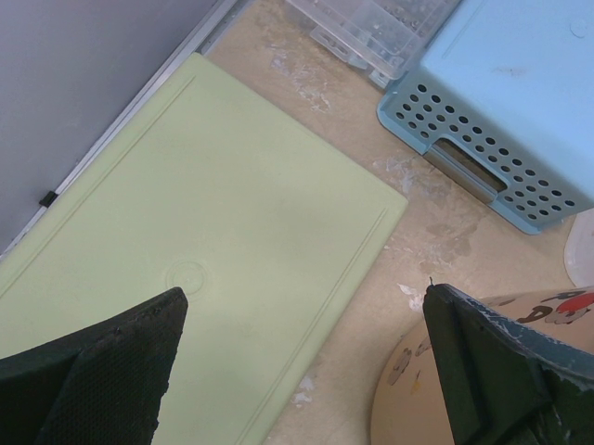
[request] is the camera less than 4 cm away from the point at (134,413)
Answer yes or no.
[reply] no
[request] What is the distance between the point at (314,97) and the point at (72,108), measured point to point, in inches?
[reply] 8 in
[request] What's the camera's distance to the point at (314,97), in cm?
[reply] 38 cm
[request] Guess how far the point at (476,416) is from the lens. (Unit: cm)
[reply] 10 cm
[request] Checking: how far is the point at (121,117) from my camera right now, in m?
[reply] 0.41 m
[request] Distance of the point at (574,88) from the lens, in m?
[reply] 0.32 m
